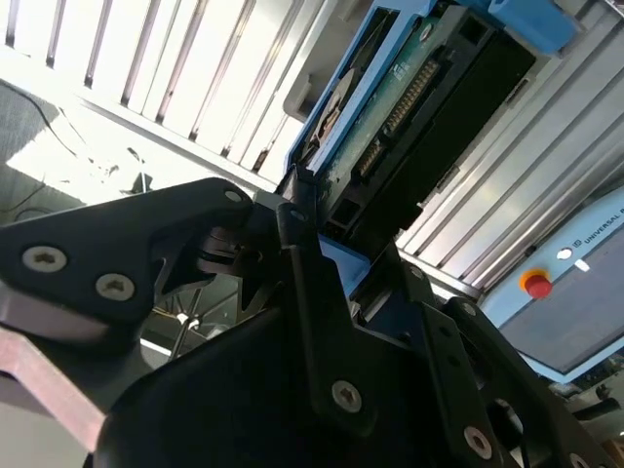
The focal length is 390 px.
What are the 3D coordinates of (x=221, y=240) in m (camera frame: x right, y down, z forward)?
(-0.023, 0.002, 0.102)

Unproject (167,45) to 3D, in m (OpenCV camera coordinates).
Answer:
(-0.146, -0.191, 0.392)

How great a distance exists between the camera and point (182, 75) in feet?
1.336

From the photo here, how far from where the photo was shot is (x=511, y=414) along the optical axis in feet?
0.319

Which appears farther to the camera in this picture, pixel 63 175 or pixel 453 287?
pixel 63 175

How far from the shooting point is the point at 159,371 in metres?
0.062

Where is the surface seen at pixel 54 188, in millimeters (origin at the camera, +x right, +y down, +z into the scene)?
(-946, -161, 1415)

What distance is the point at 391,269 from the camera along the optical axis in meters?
0.131

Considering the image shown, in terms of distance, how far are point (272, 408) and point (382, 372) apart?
1.09 inches

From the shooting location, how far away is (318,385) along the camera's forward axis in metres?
0.064

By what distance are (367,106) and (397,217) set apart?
4.4cm

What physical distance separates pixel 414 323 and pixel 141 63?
41.5 cm

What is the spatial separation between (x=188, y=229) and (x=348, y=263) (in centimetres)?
5.7

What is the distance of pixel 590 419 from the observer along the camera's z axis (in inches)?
79.35

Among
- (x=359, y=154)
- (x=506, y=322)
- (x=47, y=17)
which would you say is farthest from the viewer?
(x=506, y=322)

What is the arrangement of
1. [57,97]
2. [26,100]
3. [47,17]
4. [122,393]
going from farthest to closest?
[26,100] → [57,97] → [47,17] → [122,393]

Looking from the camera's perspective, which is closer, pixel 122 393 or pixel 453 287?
pixel 122 393

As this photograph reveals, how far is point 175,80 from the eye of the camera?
0.410 metres

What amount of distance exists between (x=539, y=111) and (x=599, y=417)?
229.7 centimetres

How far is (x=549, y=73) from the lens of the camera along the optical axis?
39.7cm

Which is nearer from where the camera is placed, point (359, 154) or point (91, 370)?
point (91, 370)

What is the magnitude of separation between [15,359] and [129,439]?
0.098 feet

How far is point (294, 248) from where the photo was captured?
98 millimetres
